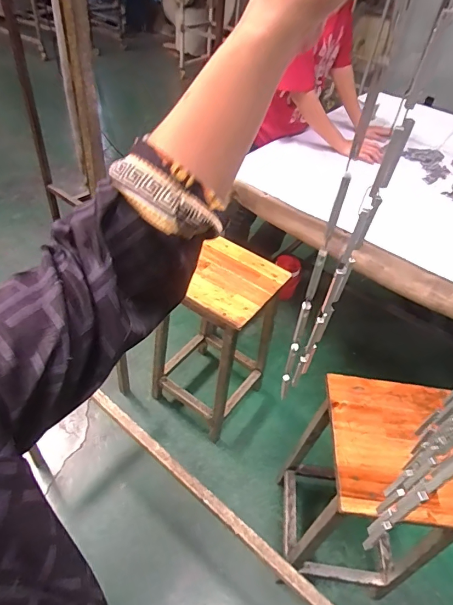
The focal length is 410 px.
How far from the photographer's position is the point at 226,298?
3.610ft

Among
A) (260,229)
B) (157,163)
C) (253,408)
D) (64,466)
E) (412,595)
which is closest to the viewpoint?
(157,163)

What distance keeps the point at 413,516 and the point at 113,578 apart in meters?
0.916

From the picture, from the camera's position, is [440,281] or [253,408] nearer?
[440,281]

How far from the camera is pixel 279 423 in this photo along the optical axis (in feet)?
5.027

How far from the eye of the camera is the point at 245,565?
122.4 cm

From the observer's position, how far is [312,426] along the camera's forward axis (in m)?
1.077

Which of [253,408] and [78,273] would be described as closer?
[78,273]

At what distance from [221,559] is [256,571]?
4.39 inches

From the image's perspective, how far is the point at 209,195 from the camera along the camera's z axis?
29.9 centimetres

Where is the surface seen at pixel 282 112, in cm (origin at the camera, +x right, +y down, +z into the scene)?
(19.8, -67.7, 144.4)

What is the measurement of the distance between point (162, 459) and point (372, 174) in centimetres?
113.6

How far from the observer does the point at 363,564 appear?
1.222 meters

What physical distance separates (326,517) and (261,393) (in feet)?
2.598

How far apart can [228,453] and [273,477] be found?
0.179 m

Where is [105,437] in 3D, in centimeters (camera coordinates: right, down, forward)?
(-44.1, 49.1, 147.9)

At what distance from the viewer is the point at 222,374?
4.027 ft

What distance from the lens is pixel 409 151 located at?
1.493 meters

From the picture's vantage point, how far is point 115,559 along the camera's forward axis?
3.990 ft

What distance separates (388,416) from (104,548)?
3.028 ft

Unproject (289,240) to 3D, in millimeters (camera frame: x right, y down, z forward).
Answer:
(308, -306, 1991)

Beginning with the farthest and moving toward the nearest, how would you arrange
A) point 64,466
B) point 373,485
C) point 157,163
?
1. point 64,466
2. point 373,485
3. point 157,163

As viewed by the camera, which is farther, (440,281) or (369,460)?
(440,281)
